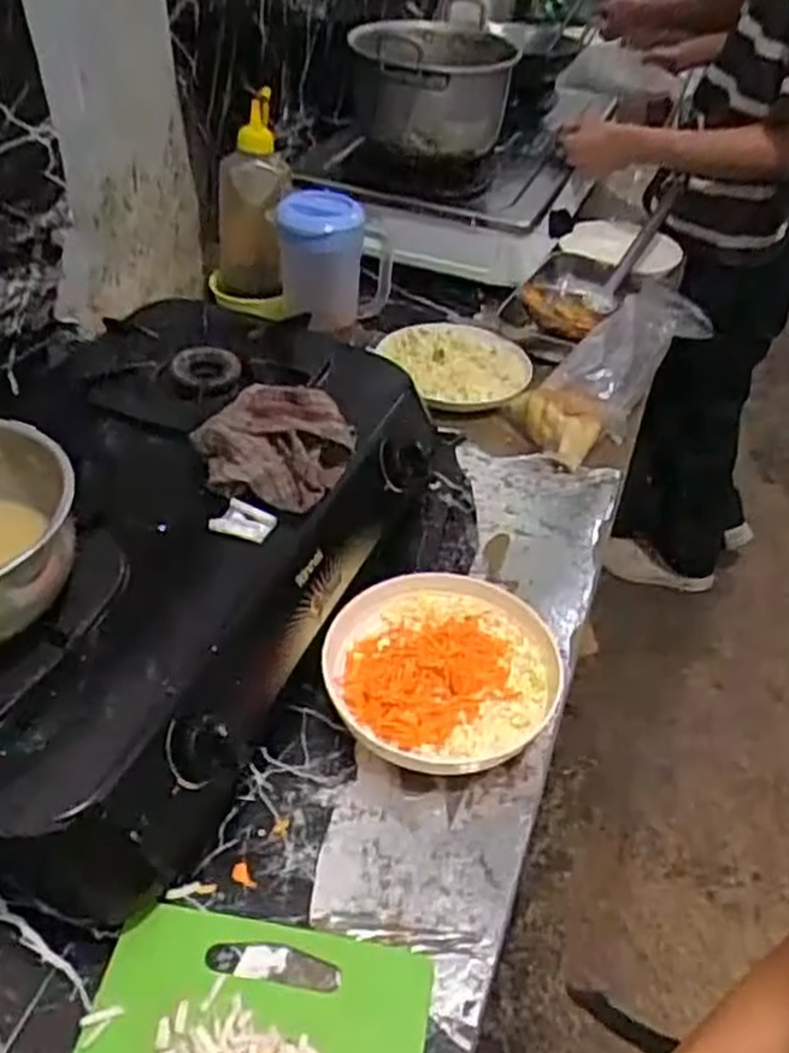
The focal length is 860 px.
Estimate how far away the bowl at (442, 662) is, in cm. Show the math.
Opposite edges: (321, 673), (564, 673)
Real span ≈ 19.8 cm
Span in pixels = 564 − 321 = 243 px
Distance from the camera = focal length × real span ÷ span in pixels = 860 × 19.8 ÷ 243 = 70.1 cm
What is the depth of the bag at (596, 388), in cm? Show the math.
Opposite edges: (538, 449), (695, 304)
Real span ≈ 24.0 cm
Span in pixels = √((695 − 538)² + (449 − 304)²) = 214 px
Distance from the camera = focal length × real span ÷ span in pixels = 860 × 24.0 ÷ 214 = 96.4 cm
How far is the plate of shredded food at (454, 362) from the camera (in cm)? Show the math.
Opposite edges: (374, 352), (533, 371)
Real span ≈ 18.9 cm
Span in pixels = √((533 − 374)² + (371 − 352)²) = 160 px
Distance from the camera = focal length × real span ÷ span in pixels = 860 × 18.9 ÷ 160 = 101.6 cm
